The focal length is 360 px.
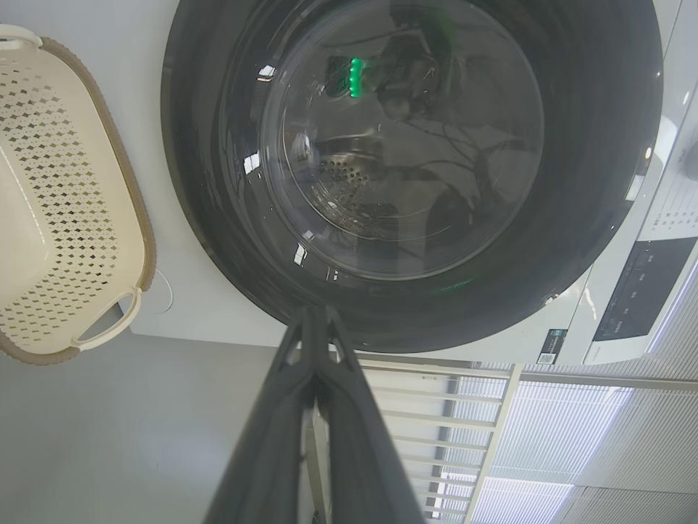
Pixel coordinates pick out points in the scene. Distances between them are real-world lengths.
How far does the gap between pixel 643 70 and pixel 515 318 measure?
26.3cm

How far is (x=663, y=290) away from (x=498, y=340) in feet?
0.700

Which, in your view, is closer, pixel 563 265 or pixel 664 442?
pixel 563 265

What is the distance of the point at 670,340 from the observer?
2.124 ft

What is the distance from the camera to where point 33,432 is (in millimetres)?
412

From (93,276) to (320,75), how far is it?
372 millimetres

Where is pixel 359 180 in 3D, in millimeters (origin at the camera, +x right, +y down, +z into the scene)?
(13, -94, 410)

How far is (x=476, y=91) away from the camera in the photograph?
1.138ft

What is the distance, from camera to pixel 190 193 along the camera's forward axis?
1.256ft

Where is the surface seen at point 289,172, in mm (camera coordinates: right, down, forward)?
(-69, -104, 407)

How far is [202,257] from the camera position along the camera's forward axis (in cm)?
48.3

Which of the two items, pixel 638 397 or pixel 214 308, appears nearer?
pixel 214 308

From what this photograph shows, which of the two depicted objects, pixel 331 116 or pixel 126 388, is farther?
pixel 126 388

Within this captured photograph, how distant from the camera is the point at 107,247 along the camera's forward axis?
0.447 metres

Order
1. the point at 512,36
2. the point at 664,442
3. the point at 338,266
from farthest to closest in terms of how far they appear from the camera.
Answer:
the point at 664,442 → the point at 338,266 → the point at 512,36

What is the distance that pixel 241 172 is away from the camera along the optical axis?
379mm

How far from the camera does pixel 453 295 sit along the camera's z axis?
1.413 ft

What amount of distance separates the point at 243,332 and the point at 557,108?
1.596 ft

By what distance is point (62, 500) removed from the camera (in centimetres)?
45.2

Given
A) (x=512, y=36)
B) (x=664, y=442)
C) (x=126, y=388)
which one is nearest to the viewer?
(x=512, y=36)

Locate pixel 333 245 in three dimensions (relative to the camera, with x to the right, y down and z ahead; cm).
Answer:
(-1.9, -2.0, 44.3)

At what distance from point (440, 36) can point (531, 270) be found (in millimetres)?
257

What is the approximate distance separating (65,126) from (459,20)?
17.19 inches
